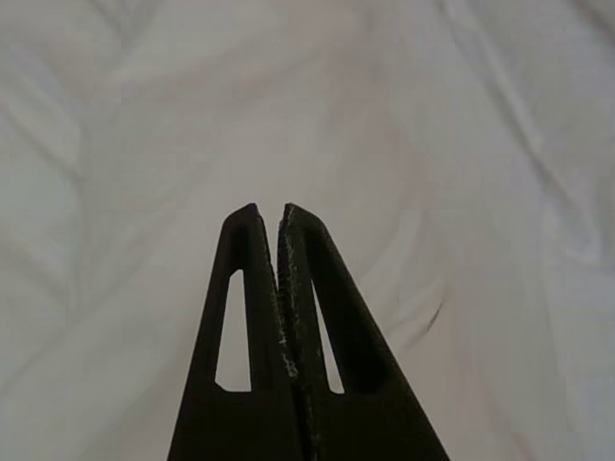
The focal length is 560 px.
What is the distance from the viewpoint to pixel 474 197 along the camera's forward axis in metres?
0.55

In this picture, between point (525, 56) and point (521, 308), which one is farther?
point (525, 56)

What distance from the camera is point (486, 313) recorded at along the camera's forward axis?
0.47m

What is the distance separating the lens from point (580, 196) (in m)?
0.52

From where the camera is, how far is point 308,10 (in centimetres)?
48.5

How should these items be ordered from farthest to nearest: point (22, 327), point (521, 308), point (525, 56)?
point (525, 56)
point (521, 308)
point (22, 327)

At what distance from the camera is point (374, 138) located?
38.8 cm

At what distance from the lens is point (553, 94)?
58.2 cm

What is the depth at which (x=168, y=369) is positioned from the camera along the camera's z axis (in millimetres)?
252

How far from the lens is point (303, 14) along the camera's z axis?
1.563ft

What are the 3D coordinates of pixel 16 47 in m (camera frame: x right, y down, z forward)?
(-0.302, -0.190, 0.551)

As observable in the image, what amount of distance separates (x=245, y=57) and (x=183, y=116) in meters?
0.08

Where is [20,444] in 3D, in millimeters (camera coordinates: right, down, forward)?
(-128, 96, 233)

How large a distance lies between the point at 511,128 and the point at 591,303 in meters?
0.22

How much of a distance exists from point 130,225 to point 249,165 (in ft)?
0.25

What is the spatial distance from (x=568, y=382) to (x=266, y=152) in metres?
0.28

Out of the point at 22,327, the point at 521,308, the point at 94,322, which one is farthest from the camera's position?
the point at 521,308

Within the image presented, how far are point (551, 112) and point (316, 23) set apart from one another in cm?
25.4

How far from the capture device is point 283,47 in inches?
16.70

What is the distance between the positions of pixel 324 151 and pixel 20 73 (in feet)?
1.16

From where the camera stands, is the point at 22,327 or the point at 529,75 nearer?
the point at 22,327

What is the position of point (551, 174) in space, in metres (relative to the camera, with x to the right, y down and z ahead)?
(0.221, -0.051, 0.550)

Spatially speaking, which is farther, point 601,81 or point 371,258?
point 601,81
